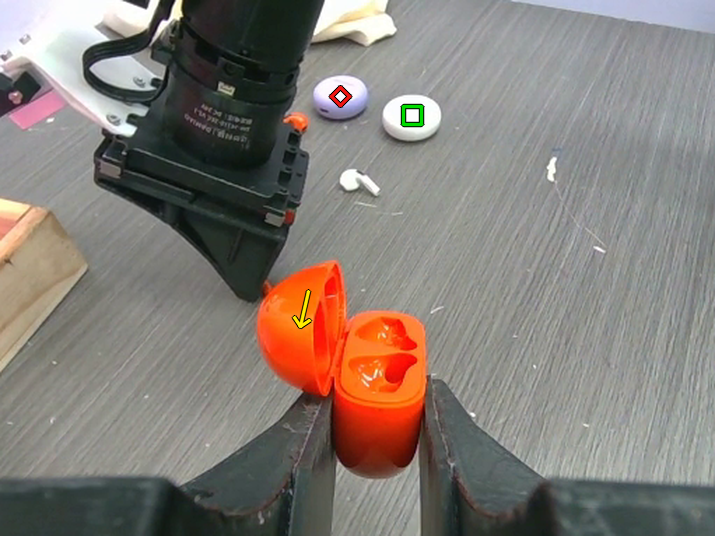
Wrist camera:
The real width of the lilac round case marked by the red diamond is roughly 4.9 cm.
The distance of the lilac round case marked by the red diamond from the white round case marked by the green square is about 6.8 cm.
